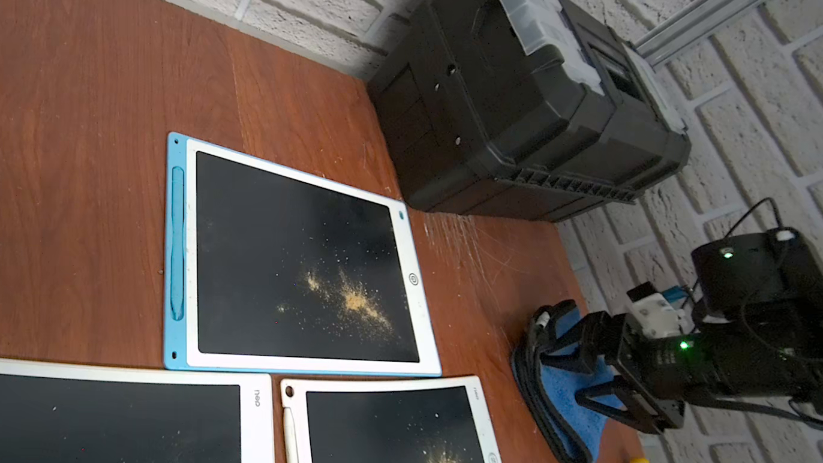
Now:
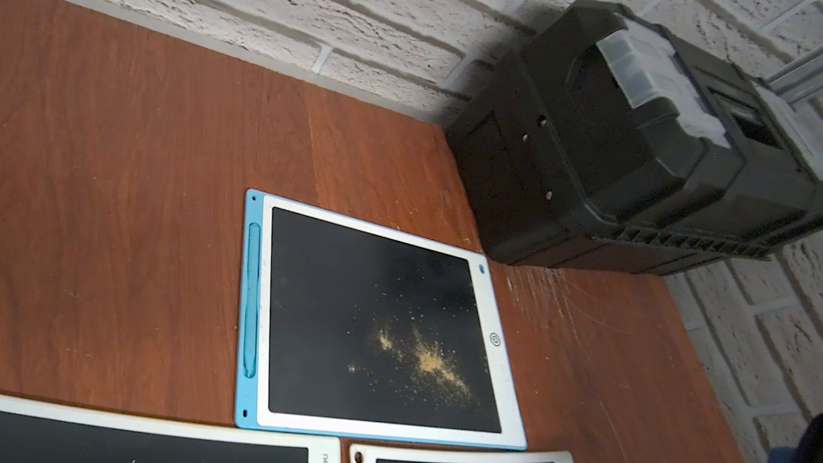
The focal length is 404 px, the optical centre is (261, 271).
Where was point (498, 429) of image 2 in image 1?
[416, 358]
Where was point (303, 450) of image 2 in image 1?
[235, 388]
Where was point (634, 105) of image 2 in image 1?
[528, 52]
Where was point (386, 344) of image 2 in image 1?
[314, 285]
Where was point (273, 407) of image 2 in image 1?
[203, 348]
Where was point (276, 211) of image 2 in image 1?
[201, 155]
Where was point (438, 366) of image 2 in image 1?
[363, 304]
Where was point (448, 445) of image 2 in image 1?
[373, 375]
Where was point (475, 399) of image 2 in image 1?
[396, 333]
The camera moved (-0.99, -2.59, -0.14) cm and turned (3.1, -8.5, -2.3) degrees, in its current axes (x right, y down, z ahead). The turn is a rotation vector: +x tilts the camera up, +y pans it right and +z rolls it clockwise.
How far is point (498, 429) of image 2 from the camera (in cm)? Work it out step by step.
Match in image 1: (416, 358)
Lens distortion: small, but non-square pixels can throw off triangulation
Depth ≈ 36.5 cm
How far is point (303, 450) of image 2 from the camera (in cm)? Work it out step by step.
Match in image 1: (235, 388)
Lens distortion: small, but non-square pixels can throw off triangulation
Depth ≈ 29.0 cm
